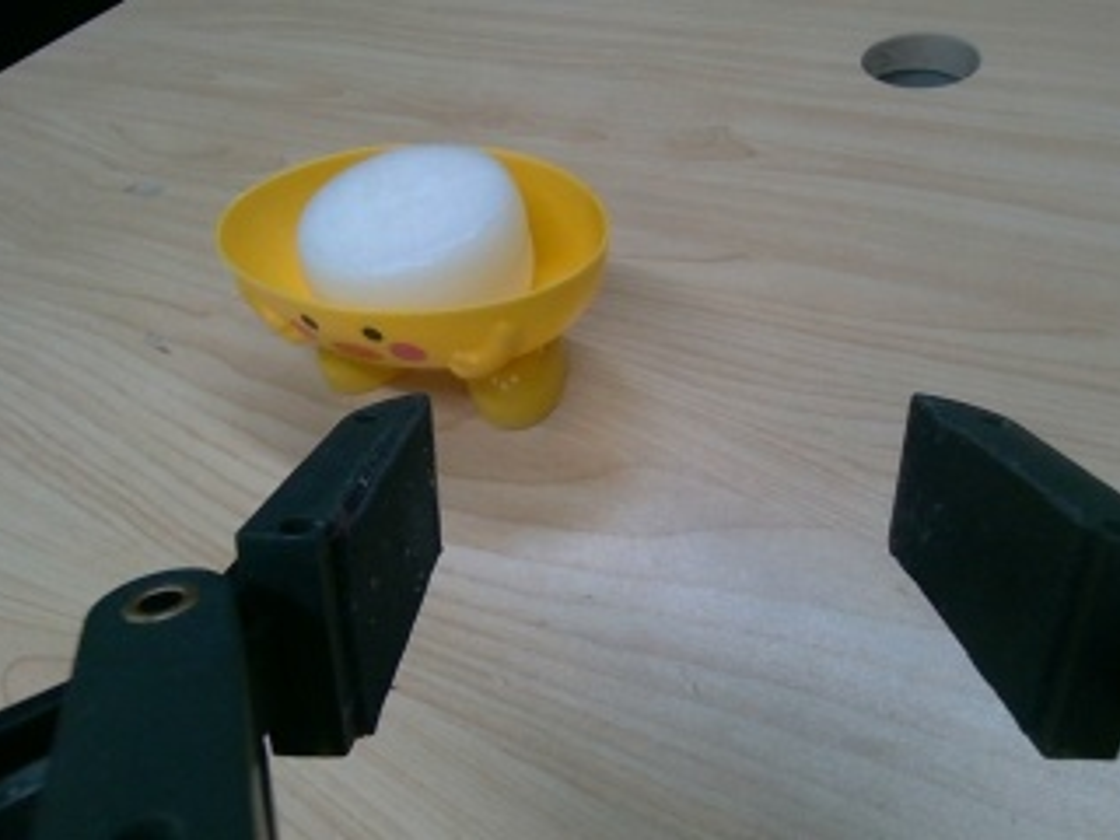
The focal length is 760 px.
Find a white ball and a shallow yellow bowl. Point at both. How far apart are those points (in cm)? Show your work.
White ball: at (411, 232), depth ≈ 20.1 cm
Shallow yellow bowl: at (488, 341), depth ≈ 19.9 cm
Difference in the image plane ≈ 3.5 cm
Depth difference = 20.1 - 19.9 = 0.2 cm
Distance = sqrt(difference in the image plane^2 + depth difference^2) = sqrt(3.5^2 + 0.2^2) = 3.5 cm
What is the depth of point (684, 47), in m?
0.378
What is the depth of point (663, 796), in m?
0.165
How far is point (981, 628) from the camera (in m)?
0.084
